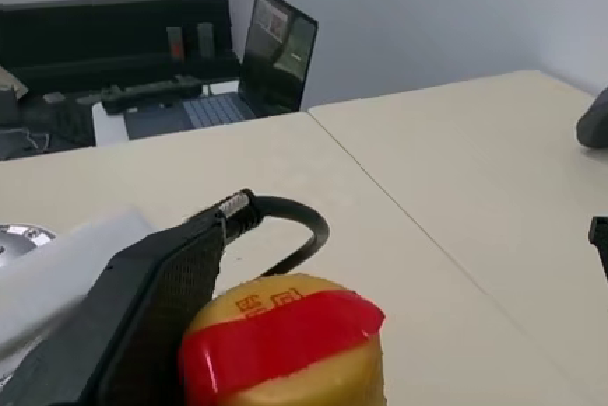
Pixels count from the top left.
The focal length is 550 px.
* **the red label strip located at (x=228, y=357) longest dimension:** 1 inch
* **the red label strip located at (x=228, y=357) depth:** 3 inches
